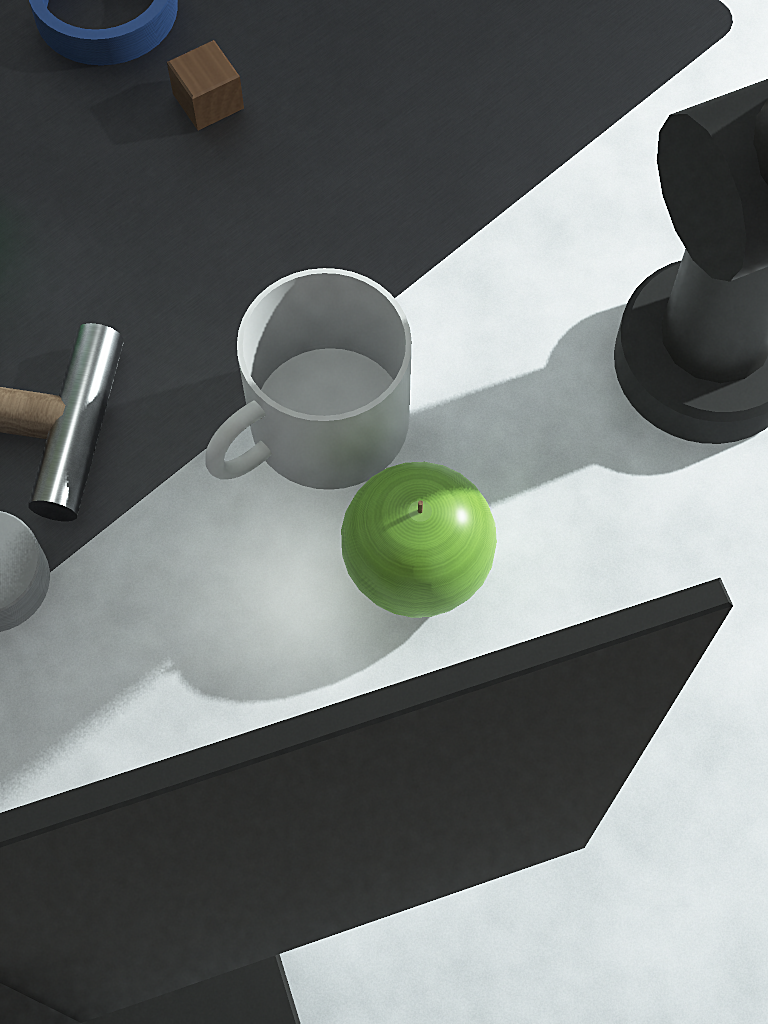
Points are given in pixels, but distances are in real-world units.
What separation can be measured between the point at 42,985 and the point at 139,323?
17.70 inches

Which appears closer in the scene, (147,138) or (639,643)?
(639,643)

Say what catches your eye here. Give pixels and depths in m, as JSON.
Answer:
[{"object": "hammer", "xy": [66, 421], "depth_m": 0.833}, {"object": "mug", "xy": [321, 371], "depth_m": 0.870}]

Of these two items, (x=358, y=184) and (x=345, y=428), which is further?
(x=358, y=184)

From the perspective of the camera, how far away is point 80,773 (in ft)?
2.57

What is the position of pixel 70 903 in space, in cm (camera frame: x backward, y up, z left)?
(-43.3, -11.1, 8.9)

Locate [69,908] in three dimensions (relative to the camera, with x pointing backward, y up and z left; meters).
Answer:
(-0.438, -0.113, 0.090)

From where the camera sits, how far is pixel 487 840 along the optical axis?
0.57 meters

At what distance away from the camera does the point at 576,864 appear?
2.509 feet

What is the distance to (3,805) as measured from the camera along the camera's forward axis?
776 mm

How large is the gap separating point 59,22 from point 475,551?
0.44 meters

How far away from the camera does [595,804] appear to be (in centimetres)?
57.4

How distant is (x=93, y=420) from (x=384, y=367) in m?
0.17

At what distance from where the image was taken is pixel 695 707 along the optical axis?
79.7 centimetres

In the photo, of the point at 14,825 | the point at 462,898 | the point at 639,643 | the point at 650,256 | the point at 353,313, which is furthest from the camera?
the point at 650,256

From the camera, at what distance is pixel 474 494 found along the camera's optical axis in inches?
30.60

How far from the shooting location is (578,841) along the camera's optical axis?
0.64 m

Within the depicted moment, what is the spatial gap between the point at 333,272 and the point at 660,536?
22.8cm
